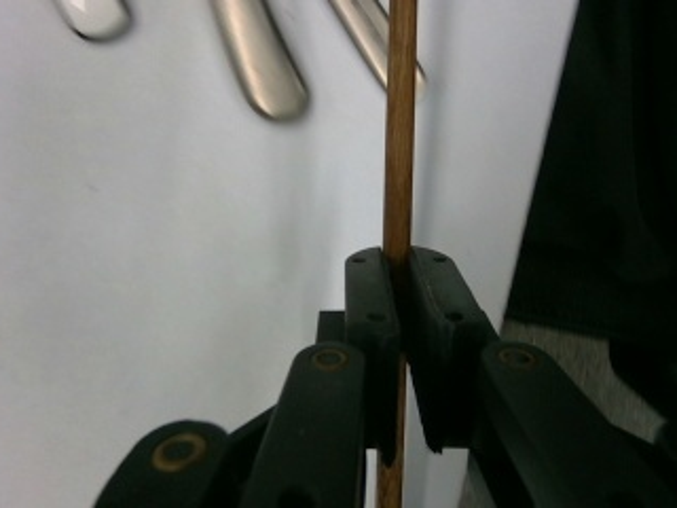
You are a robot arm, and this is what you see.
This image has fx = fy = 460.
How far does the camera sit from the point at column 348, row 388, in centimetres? 6.3 centimetres
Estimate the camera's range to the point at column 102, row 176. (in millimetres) 147 millimetres
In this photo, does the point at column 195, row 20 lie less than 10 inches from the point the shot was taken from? yes
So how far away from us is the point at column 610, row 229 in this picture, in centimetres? 22.0 centimetres
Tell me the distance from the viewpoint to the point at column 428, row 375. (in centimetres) 8.1 centimetres
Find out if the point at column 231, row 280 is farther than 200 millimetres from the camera no
